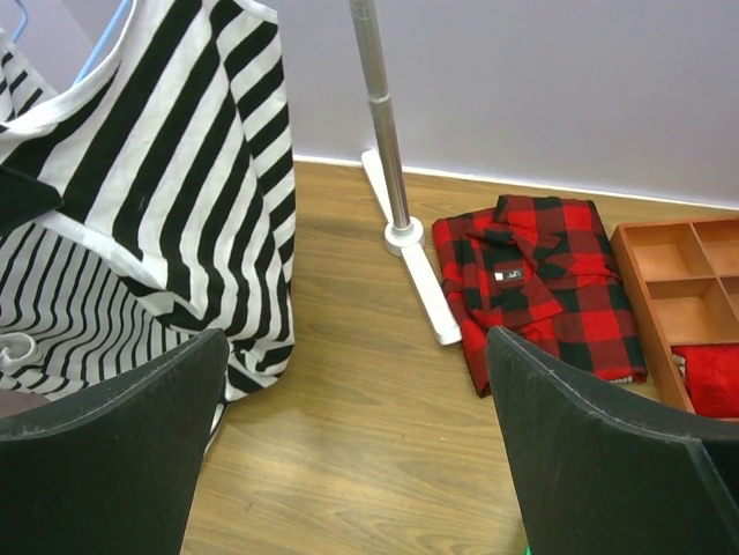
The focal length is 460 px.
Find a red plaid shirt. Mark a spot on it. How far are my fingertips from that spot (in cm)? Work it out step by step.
Where the fingertips would meet: pixel (354, 340), depth ≈ 14.9 cm
Red plaid shirt: pixel (529, 268), depth ≈ 59.6 cm
Forward = object depth − fingertip depth = 59.6 − 14.9 = 44.7 cm
Right of the fingertips ≈ 21.3 cm
Down from the fingertips ≈ -3.4 cm
Straight-line distance = √(forward² + right² + down²) = √(44.7² + 21.3² + (-3.4)²) = 49.6 cm
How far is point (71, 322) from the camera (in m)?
0.464
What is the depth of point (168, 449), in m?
0.107
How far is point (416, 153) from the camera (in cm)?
74.0
